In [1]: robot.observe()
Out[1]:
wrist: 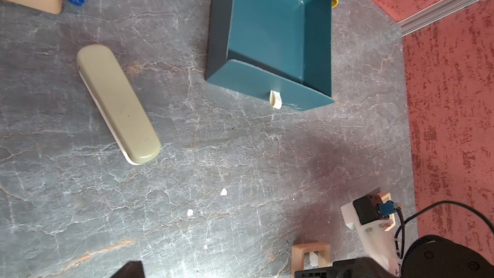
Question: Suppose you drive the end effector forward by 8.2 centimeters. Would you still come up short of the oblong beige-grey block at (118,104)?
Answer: Yes

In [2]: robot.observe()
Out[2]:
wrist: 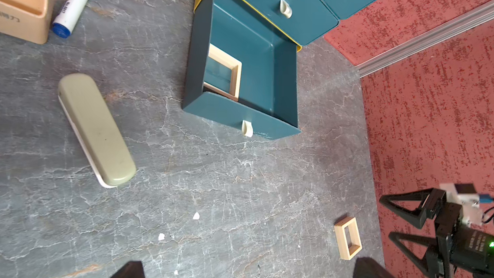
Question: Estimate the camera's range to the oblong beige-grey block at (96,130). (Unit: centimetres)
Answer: 20.5

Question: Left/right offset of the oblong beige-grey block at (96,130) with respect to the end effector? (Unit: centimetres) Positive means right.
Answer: -14.1

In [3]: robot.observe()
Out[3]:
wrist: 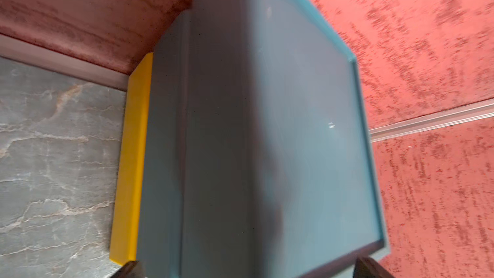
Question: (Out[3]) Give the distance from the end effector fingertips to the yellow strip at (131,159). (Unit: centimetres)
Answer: 18.1

